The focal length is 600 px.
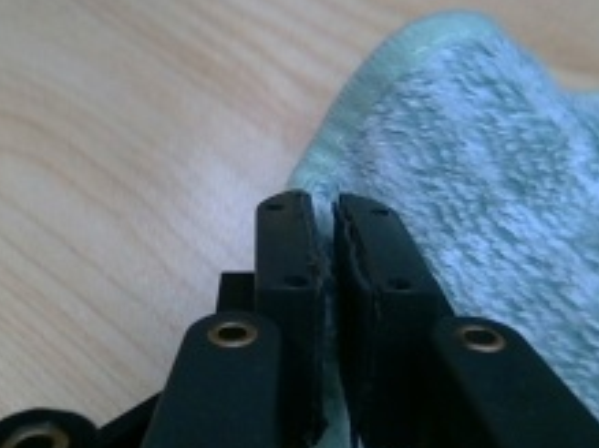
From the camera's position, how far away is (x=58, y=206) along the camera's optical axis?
125 millimetres

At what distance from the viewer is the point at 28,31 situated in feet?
0.48

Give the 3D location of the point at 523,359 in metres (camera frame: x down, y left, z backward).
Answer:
(0.015, -0.025, -0.068)

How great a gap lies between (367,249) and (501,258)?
0.04 meters

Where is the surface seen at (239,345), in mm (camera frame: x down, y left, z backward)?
(14, 7, -70)

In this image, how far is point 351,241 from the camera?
0.306ft

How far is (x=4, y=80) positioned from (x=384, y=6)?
0.337 ft

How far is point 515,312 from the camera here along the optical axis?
0.353ft

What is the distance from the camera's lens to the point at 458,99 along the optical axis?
0.424 feet

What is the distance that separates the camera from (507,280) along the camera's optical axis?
4.37 inches

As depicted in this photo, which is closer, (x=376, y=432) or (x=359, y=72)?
(x=376, y=432)

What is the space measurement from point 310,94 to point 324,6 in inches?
1.29

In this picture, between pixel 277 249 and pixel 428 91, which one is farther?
pixel 428 91

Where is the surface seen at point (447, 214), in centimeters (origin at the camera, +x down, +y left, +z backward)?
(-0.2, -2.9, -11.8)

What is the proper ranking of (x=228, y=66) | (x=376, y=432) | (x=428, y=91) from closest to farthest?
(x=376, y=432), (x=428, y=91), (x=228, y=66)

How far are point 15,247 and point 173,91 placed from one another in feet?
0.17

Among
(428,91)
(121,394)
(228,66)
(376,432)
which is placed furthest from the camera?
(228,66)

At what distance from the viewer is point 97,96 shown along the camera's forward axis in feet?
0.46

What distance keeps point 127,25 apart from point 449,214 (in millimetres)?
96

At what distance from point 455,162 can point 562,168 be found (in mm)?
22

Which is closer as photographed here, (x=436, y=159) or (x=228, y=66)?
(x=436, y=159)

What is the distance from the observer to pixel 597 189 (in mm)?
121

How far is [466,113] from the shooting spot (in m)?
0.13
